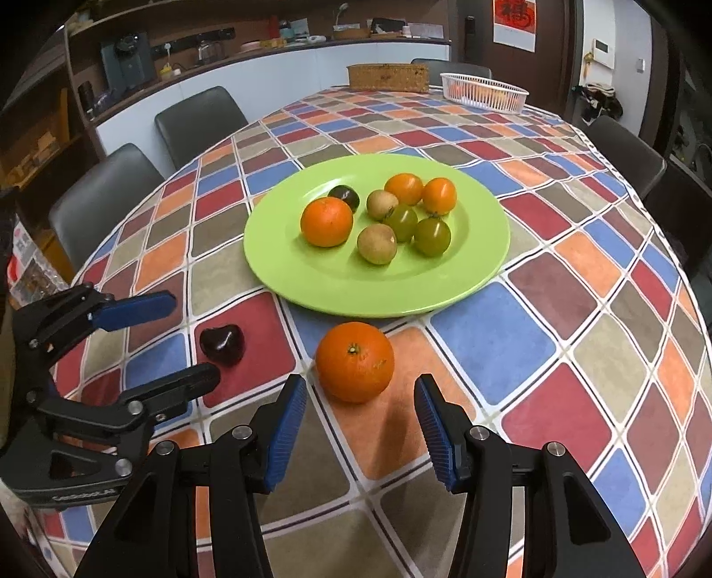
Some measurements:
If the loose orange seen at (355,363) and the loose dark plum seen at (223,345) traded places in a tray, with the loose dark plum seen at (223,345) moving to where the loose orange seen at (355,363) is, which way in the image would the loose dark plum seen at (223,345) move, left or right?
right
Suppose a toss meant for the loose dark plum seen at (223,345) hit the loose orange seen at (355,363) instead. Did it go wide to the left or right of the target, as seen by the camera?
right
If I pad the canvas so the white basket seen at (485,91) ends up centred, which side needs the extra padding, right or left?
right
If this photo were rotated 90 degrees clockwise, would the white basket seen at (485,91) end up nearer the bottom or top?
bottom
